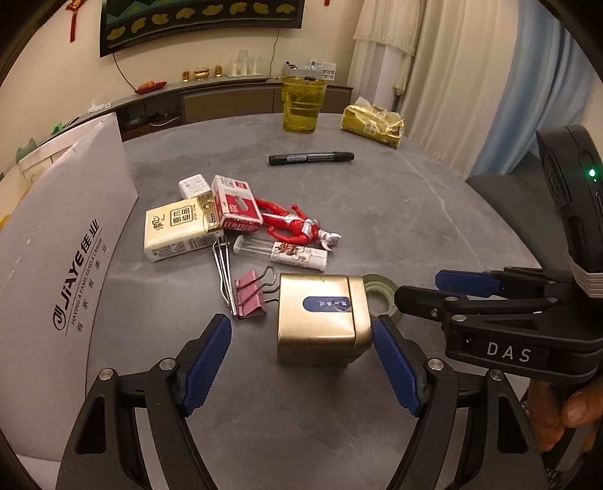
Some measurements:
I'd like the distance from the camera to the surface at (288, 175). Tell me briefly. Roughly 29.7 centimetres from the viewpoint.
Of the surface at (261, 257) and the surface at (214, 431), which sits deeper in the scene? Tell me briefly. The surface at (261, 257) is further away.
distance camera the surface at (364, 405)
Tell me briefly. Maybe 13.0 centimetres.
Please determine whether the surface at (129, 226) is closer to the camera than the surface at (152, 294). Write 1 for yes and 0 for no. 0
